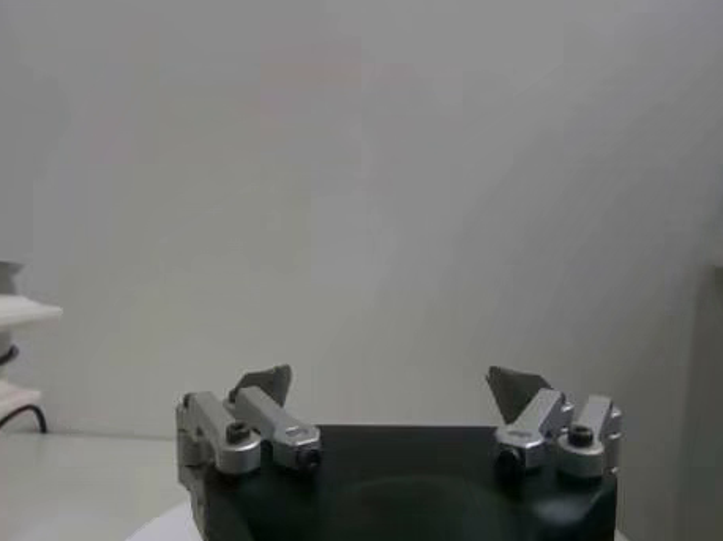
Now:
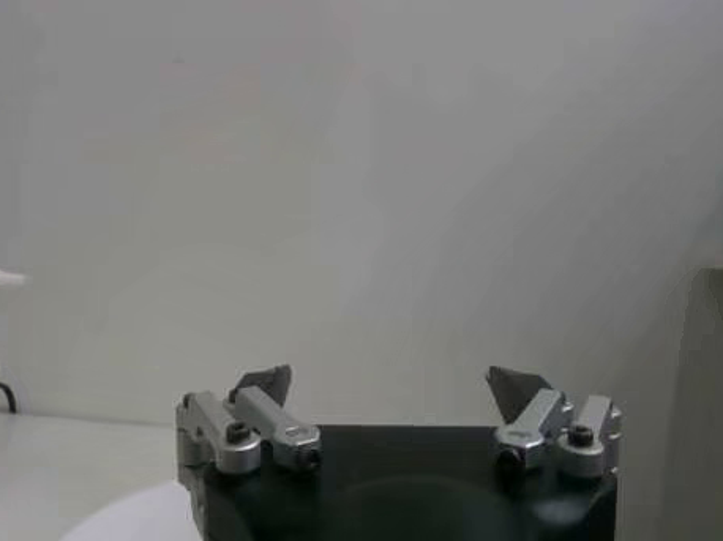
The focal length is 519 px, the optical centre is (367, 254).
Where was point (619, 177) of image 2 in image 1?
[624, 181]
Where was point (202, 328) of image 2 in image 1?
[222, 345]
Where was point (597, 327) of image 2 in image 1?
[607, 329]
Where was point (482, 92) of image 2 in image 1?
[486, 104]
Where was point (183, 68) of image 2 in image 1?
[194, 92]
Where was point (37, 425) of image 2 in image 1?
[66, 444]
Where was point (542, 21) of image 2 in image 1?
[542, 32]
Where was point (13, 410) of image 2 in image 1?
[43, 431]
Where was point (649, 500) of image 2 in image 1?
[665, 497]
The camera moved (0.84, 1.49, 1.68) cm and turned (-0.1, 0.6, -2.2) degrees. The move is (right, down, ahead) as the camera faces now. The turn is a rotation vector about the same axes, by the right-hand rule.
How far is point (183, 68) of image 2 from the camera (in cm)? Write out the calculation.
Same point in image 1: (194, 92)
Lens distortion: small
Without the rotation = (194, 92) rotated by (0.1, -0.6, 2.2) degrees = (194, 84)
Shift in y = 84 - 68 = 16 px
Pixels from centre = 84 - 254 = -170 px
Depth = (focal length · move down - pixels from centre · move ahead) / shift = (519 · 1.49 - (-170) · 1.68) / 16 = (773.31 - (-285.6)) / 16 = 1058.91 / 16 = 66.2 cm
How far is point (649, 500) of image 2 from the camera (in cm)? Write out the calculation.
Same point in image 1: (665, 497)
Lens distortion: small
Without the rotation = (665, 497) rotated by (0.1, -0.6, 2.2) degrees = (648, 506)
Shift in y = 506 - 500 = 6 px, too small to triangulate
Depth ≈ 67.0 cm
